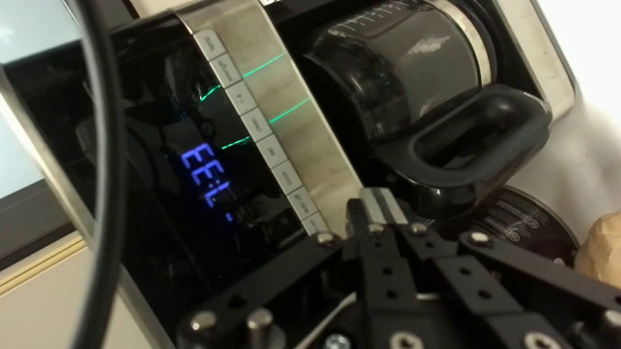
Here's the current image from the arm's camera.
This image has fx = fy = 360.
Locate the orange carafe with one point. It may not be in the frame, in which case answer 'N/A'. N/A
Let me know the depth of the spot at pixel (257, 23). (in m) 0.215
